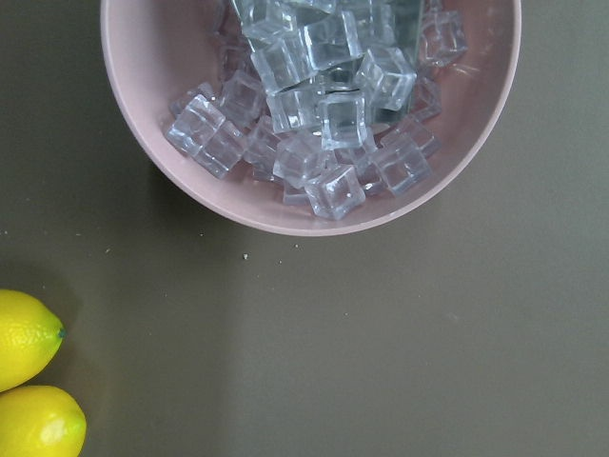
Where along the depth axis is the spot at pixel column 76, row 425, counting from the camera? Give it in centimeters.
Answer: 29.0cm
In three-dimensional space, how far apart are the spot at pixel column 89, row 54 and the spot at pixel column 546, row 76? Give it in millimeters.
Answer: 318mm
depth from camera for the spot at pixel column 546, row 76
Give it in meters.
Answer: 0.308m
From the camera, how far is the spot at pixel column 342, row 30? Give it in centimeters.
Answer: 21.1cm
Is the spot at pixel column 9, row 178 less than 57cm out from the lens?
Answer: Yes
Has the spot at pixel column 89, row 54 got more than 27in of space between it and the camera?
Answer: No
